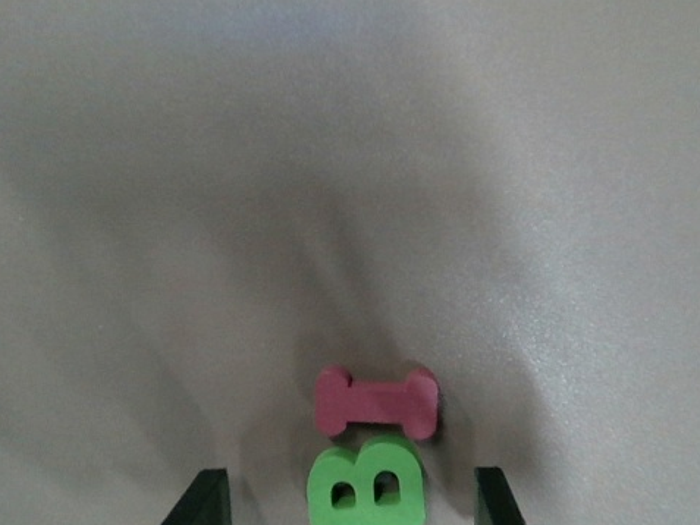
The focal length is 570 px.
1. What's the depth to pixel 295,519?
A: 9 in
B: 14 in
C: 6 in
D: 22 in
C
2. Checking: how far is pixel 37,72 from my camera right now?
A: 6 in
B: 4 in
A
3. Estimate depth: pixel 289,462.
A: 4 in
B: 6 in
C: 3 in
B
